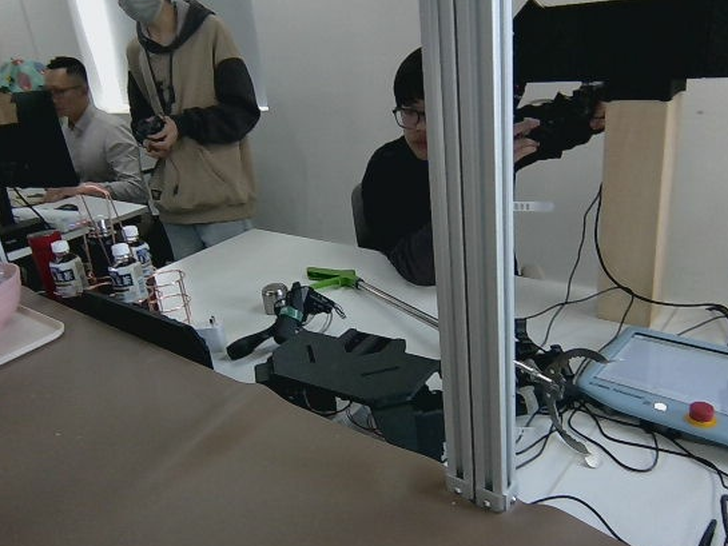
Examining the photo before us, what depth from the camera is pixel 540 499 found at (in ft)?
2.493

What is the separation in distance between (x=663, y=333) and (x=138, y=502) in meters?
0.827

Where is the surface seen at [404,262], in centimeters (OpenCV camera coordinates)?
(8.8, -2.3, 135.7)

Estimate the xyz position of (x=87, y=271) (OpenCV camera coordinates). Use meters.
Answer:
(-0.579, -0.003, 1.286)

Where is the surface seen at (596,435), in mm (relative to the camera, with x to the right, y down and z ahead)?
(320, 225, 855)

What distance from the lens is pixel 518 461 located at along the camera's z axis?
0.829 m

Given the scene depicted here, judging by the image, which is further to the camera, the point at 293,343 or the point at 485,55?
the point at 293,343

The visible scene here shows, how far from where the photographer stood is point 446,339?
56.9cm

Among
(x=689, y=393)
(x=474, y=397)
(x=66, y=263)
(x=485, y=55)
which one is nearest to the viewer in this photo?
(x=485, y=55)

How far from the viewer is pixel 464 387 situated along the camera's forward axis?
578 mm

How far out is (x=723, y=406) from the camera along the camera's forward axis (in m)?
0.836

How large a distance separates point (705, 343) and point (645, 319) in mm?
133

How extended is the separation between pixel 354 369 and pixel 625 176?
568mm

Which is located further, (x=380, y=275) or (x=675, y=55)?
(x=380, y=275)

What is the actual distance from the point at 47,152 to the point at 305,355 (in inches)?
61.83

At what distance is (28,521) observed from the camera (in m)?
0.679

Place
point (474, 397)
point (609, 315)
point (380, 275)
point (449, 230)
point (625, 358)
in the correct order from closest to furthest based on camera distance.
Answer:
point (449, 230), point (474, 397), point (625, 358), point (609, 315), point (380, 275)

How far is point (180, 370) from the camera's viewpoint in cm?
94.5

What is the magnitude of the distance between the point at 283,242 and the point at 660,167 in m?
1.021

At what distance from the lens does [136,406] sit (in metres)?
0.865

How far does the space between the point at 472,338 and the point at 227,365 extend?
2.311ft

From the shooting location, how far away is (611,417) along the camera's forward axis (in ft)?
2.911

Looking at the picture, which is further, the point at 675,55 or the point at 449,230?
the point at 675,55
